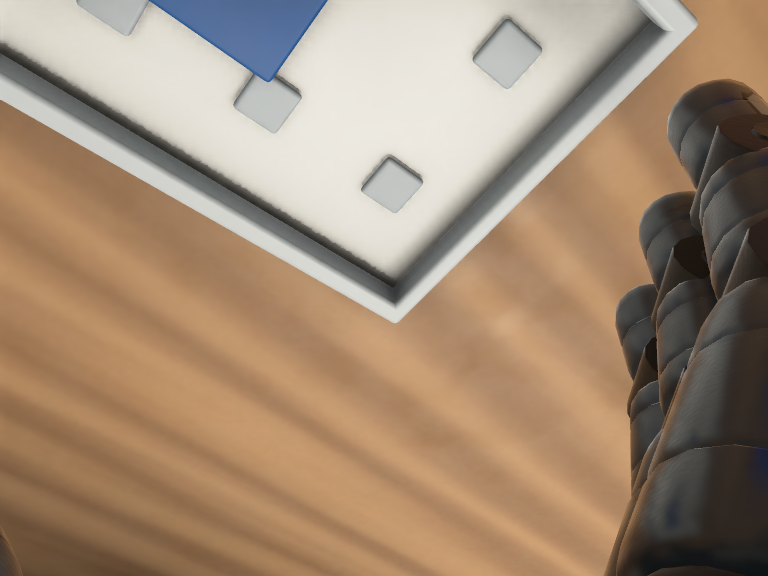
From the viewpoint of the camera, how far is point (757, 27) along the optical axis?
0.214 meters

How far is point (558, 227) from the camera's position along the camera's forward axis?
0.840 ft

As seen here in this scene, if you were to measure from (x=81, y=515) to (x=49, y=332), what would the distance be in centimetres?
12.5

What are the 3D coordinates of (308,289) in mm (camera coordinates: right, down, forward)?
(-30, 1, 265)

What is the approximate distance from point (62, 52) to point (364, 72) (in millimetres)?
89

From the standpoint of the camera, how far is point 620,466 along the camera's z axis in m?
0.350

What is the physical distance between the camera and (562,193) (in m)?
0.247

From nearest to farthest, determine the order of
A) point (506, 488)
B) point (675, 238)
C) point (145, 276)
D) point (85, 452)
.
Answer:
point (675, 238) < point (145, 276) < point (85, 452) < point (506, 488)

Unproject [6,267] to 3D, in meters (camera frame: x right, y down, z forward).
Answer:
(-0.140, -0.008, 0.249)

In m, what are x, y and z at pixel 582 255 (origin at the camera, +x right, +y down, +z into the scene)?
(0.079, -0.013, 0.265)

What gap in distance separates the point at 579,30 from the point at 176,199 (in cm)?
13.6

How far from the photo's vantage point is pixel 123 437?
0.310 m

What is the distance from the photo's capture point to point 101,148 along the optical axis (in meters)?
0.202

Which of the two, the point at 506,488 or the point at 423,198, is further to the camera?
the point at 506,488

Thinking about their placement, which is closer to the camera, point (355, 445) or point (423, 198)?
point (423, 198)

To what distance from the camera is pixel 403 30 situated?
19.9 centimetres

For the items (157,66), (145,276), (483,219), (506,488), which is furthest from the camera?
(506,488)

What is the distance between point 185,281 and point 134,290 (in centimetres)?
2.0

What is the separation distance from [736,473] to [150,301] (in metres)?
0.244

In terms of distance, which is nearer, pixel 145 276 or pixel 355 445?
pixel 145 276

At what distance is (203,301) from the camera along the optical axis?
0.265 meters

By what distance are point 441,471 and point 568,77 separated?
8.21 inches

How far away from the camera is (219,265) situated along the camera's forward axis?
0.838 feet
